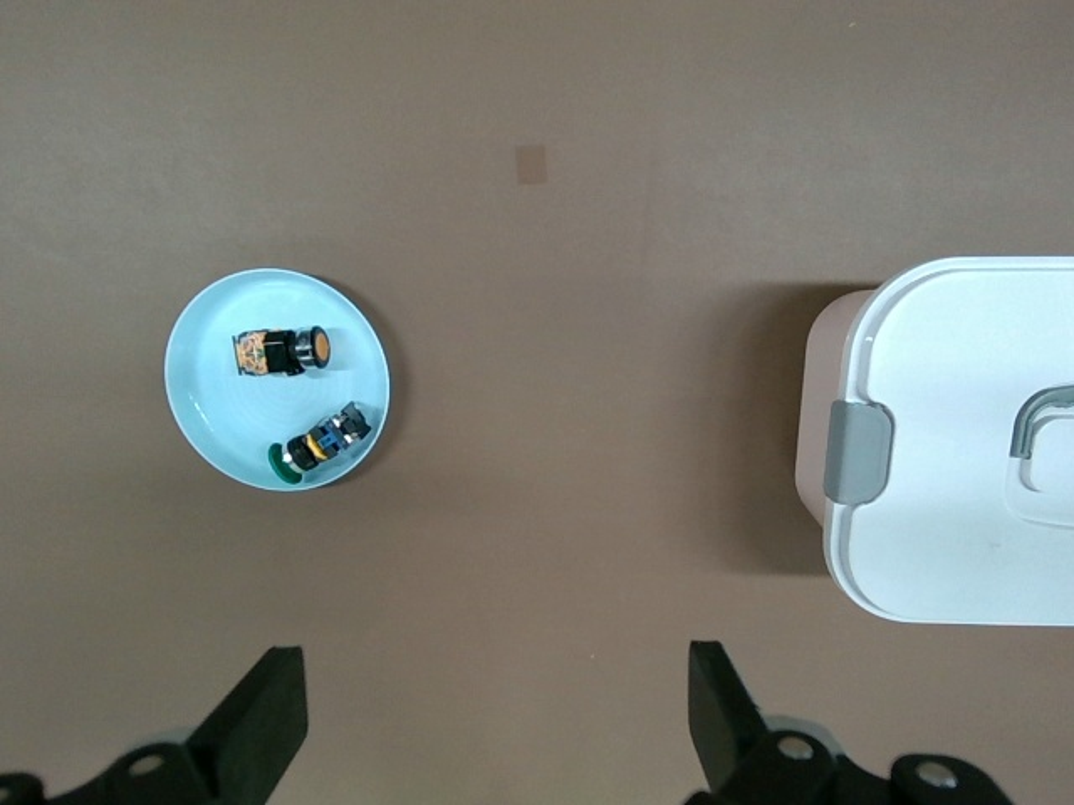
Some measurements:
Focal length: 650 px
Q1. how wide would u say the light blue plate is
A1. 18.5 cm

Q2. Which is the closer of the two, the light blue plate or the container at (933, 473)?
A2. the container

